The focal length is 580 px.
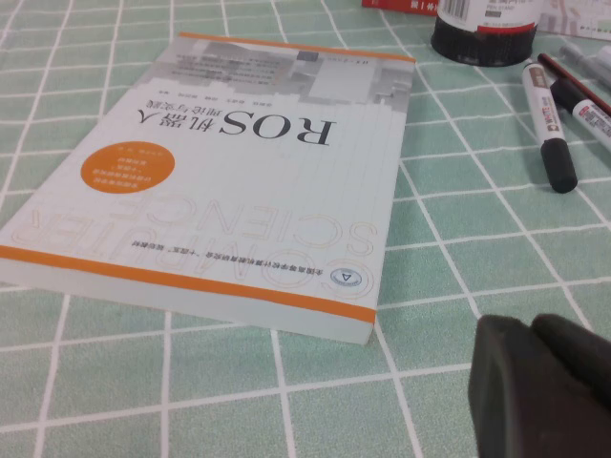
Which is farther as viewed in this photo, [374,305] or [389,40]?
[389,40]

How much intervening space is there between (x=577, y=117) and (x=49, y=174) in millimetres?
348

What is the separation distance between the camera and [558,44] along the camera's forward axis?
19.82 inches

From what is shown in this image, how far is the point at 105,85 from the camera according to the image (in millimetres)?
446

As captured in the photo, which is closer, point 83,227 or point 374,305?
point 374,305

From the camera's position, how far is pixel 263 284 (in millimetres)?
265

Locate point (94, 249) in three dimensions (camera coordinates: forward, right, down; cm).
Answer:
(28.2, -9.9, 0.6)

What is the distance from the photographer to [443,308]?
27.9 cm

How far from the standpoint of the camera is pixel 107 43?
19.82 inches

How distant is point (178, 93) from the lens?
0.40 meters

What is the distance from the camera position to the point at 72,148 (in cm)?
38.1

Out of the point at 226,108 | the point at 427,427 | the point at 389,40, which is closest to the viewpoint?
the point at 427,427

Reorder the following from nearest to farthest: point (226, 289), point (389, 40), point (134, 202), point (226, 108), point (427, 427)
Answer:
point (427, 427), point (226, 289), point (134, 202), point (226, 108), point (389, 40)

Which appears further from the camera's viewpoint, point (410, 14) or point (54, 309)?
point (410, 14)

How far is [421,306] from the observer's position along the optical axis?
0.28 meters

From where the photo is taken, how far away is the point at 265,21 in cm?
54.1

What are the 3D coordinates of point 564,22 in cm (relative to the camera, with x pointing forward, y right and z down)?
(51.3, 23.4, -18.9)

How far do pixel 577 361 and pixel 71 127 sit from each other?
37.9cm

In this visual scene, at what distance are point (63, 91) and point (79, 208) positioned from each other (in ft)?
0.57

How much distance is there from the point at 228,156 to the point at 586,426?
29.4 cm

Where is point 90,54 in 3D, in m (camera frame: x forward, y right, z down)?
(0.485, -0.174, -0.151)

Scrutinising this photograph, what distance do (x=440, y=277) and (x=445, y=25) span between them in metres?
0.27
